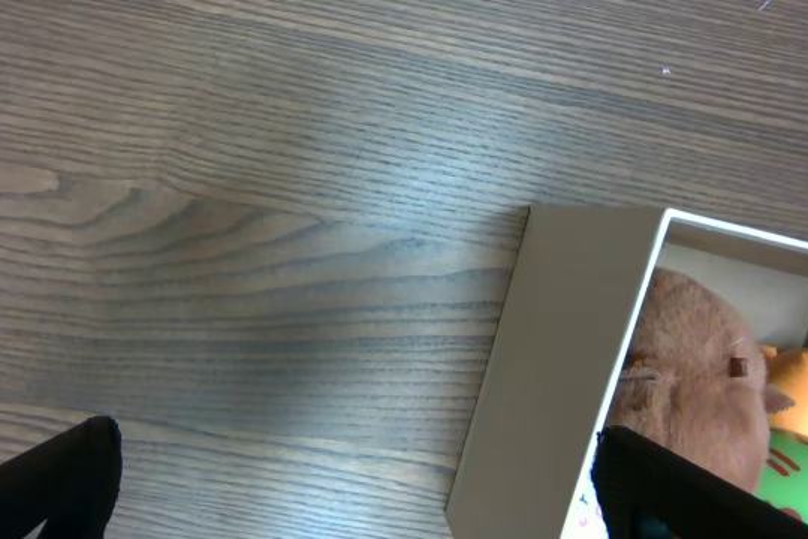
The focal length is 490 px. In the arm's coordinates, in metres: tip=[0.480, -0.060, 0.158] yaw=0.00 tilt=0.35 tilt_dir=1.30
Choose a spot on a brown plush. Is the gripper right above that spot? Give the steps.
Brown plush: pixel (696, 397)
Spot straight below the gripper: (329, 296)
Error right in the picture ~ 0.125 m
Error up in the picture ~ -0.018 m
Picture right, in the arm's axes = (cos(yaw), sin(yaw)) = (cos(0.00), sin(0.00)) = (1.000, 0.000)
Picture up, in the arm's axes = (-sin(yaw), cos(yaw)) = (0.000, 1.000)
Move = error right * picture right + error up * picture up = 0.125 * (1.000, 0.000) + (-0.018) * (0.000, 1.000) = (0.125, -0.018) m
New position = tip + move = (0.480, -0.060) + (0.125, -0.018) = (0.605, -0.078) m
Length of the move = sqrt(0.125**2 + (-0.018)**2) = 0.126 m
Lined up (within 0.02 m)? 0.126 >= 0.02, so no
